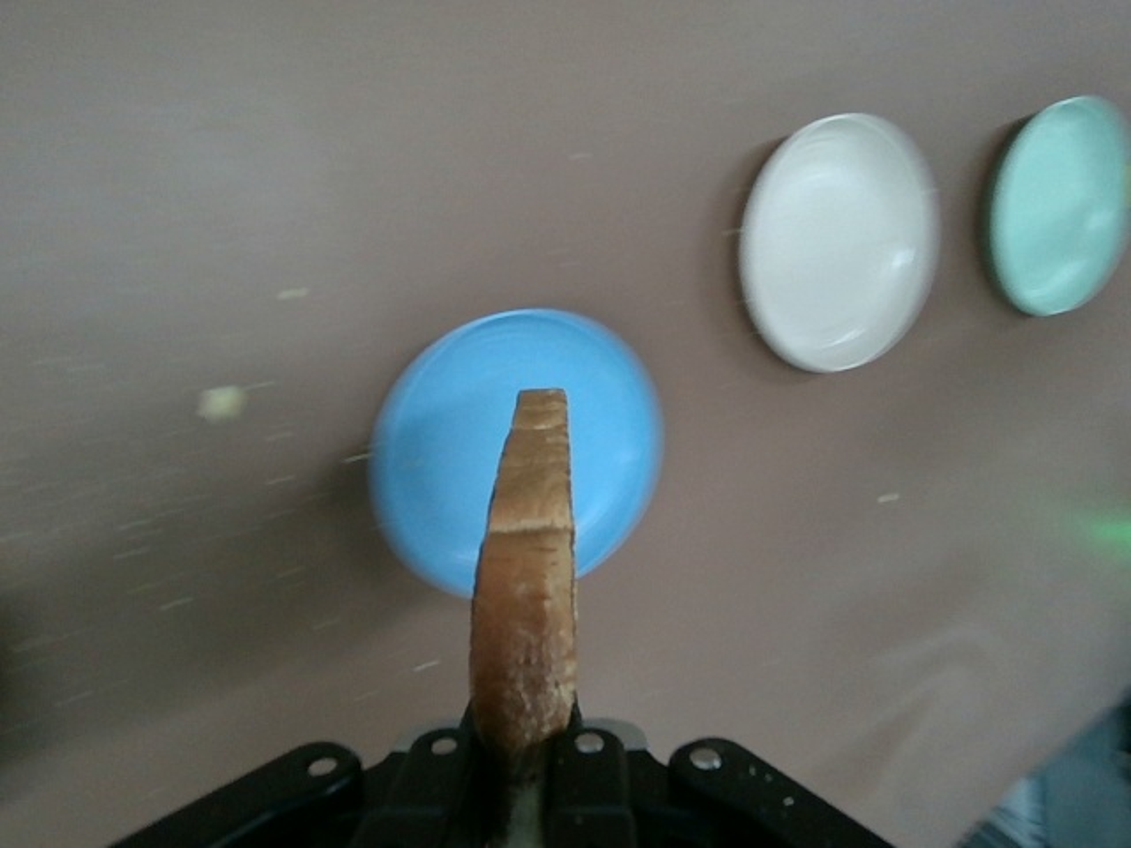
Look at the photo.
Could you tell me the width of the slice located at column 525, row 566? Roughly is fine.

2 cm

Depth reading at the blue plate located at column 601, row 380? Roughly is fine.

49 cm

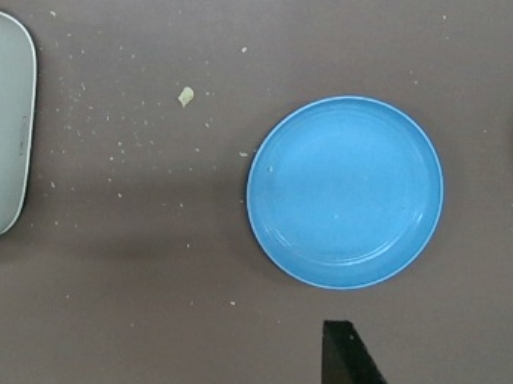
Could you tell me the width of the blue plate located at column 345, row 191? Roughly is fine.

20 cm

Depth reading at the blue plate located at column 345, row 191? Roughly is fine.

60 cm

